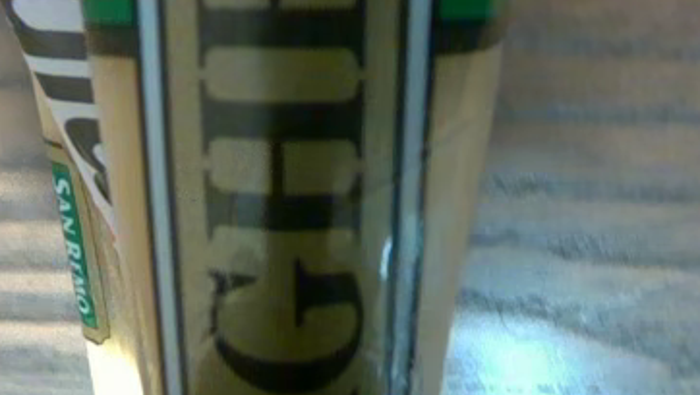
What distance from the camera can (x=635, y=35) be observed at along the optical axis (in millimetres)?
98

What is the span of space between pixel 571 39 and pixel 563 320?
0.050 metres

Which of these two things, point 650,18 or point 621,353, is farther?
point 621,353

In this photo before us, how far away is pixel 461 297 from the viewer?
11.4 centimetres

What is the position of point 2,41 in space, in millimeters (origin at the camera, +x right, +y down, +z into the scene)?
(-57, -25, 98)

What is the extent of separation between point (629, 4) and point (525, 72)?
0.018 metres

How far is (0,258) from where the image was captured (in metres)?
0.112

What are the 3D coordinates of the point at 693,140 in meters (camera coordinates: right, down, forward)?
(0.055, -0.009, 0.104)

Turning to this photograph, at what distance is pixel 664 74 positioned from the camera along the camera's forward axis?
0.101 meters

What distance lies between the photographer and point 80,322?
0.383 ft

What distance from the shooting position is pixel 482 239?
110mm

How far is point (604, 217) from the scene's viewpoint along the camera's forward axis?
0.109m

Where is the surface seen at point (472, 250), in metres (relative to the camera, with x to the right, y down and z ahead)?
(0.021, 0.009, 0.111)

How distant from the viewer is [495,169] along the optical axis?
4.17 inches

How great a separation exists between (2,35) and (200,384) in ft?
0.240

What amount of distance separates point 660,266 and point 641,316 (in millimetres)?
10

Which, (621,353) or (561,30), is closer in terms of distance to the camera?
(561,30)

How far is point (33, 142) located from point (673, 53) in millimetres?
105

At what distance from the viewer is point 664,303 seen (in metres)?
0.115

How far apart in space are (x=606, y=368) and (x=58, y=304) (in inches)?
4.06
